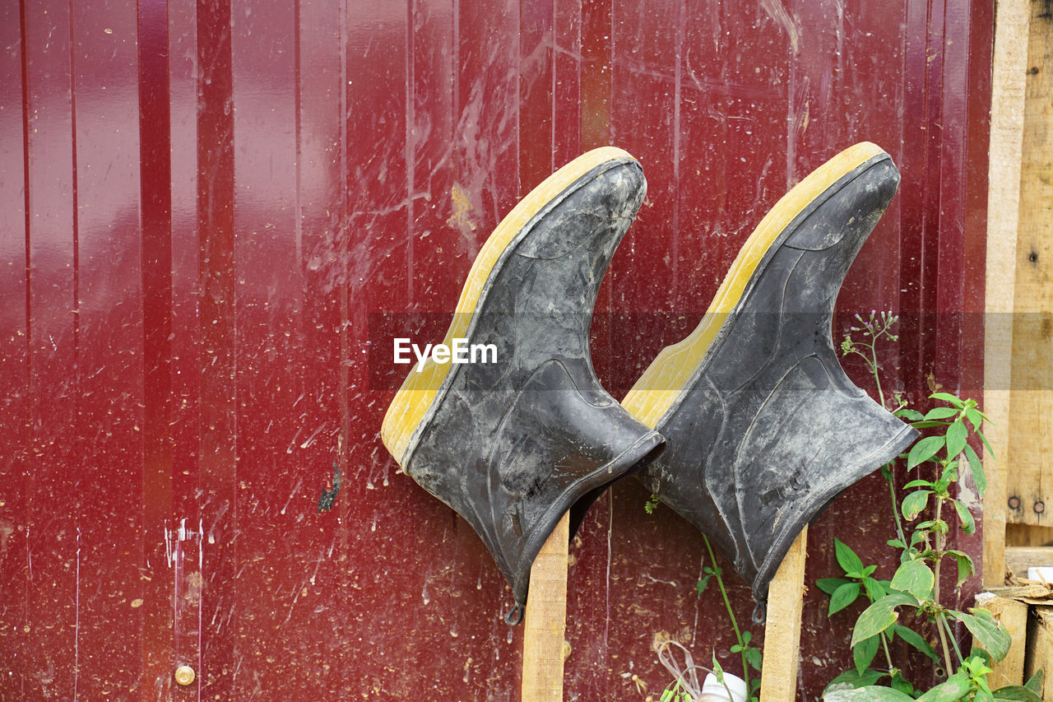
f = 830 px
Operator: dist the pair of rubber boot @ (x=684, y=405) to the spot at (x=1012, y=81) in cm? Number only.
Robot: 42.1
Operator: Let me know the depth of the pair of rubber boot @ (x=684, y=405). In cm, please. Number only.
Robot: 64.0
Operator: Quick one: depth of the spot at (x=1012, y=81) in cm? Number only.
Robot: 72.7
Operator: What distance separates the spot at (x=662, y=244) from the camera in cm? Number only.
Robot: 72.0
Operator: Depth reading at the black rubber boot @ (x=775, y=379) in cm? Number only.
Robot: 64.5
